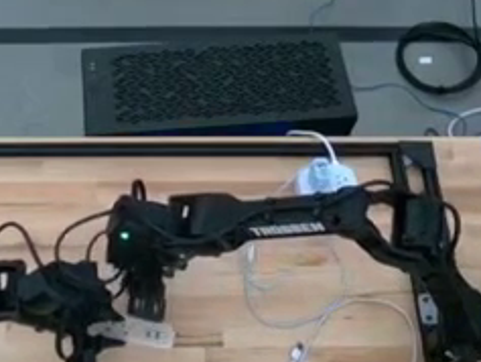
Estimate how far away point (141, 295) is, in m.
0.942
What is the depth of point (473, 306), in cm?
89.1
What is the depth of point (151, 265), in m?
0.945
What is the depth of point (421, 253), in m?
0.720
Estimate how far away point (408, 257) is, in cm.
71.9
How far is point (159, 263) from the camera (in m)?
0.927
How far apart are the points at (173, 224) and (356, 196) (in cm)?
23.6
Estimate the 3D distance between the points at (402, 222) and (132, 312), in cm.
39.0
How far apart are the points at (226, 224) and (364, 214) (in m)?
0.164
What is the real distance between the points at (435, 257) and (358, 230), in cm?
8.9
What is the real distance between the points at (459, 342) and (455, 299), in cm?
10.1
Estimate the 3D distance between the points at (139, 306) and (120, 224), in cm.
14.5
